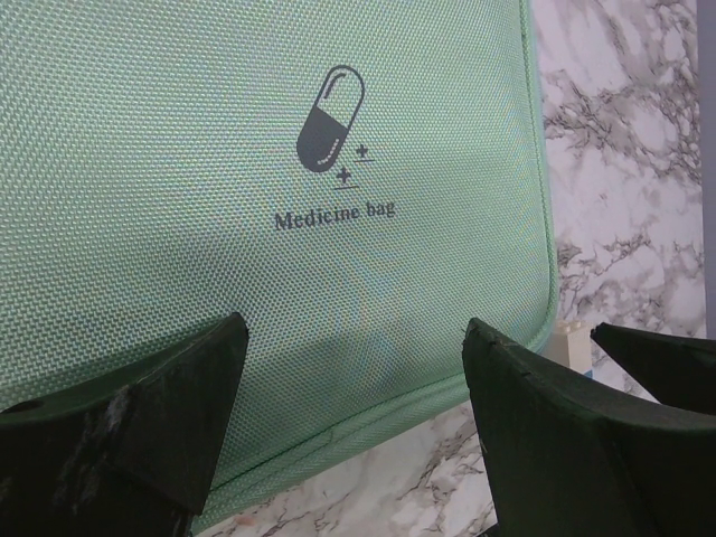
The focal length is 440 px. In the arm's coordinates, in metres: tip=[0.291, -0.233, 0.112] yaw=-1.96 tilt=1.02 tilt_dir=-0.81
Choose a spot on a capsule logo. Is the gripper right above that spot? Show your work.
Capsule logo: at (339, 100)
Where the gripper would land: (322, 325)
Gap right in the picture ≈ 0.003 m
Gap up in the picture ≈ 0.081 m
Picture right, in the arm's axes = (cos(yaw), sin(yaw)) = (cos(-1.96), sin(-1.96)) = (-0.379, -0.925)
Picture up, in the arm's axes = (-sin(yaw), cos(yaw)) = (0.925, -0.379)
Move = gap right × picture right + gap up × picture up = 0.003 × (-0.379, -0.925) + 0.081 × (0.925, -0.379) = (0.074, -0.033) m
New position = tip + move = (0.291, -0.233) + (0.074, -0.033) = (0.365, -0.266) m
Length of the move = √(0.074² + (-0.033)²) = 0.081 m
Lined up (within 0.02 m)? 0.081 ≥ 0.02, so no
